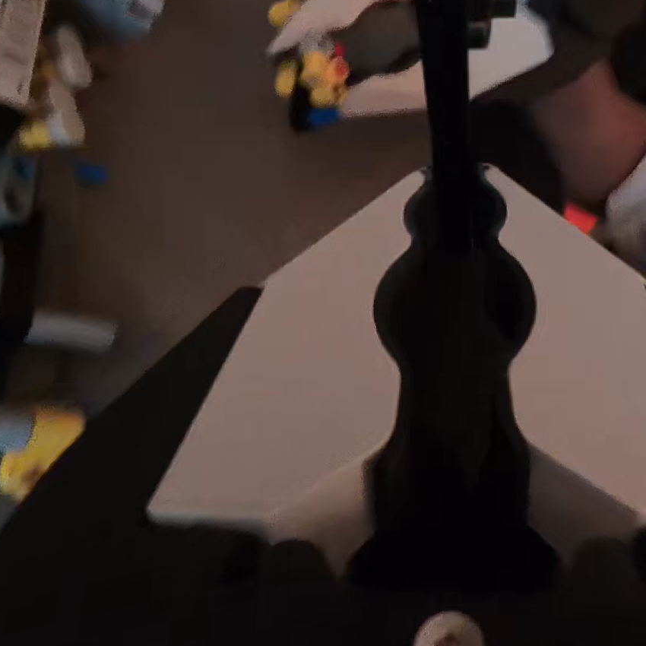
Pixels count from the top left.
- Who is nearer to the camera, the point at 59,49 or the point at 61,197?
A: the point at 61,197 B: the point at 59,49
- B: the point at 59,49
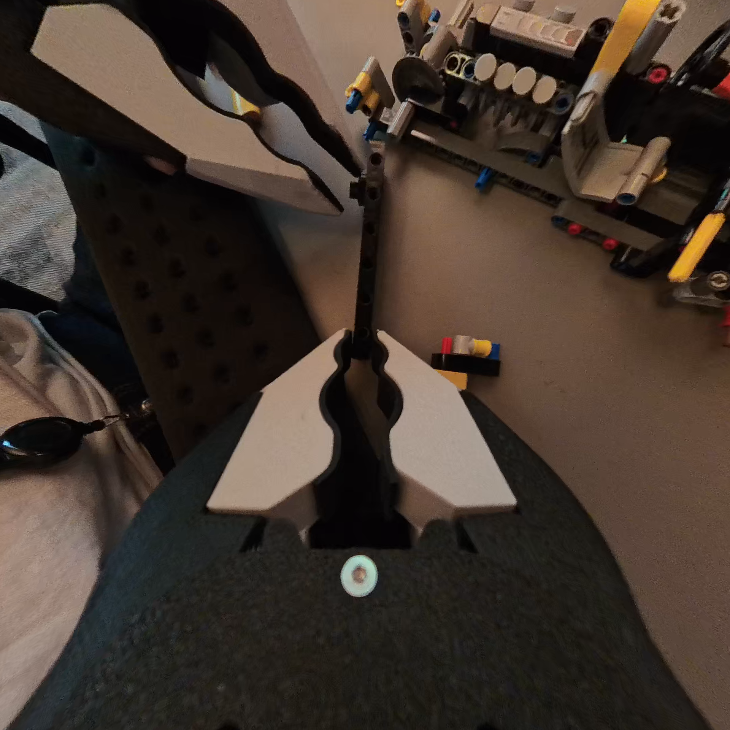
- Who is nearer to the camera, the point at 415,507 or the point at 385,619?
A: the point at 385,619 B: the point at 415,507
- A: the point at 385,619
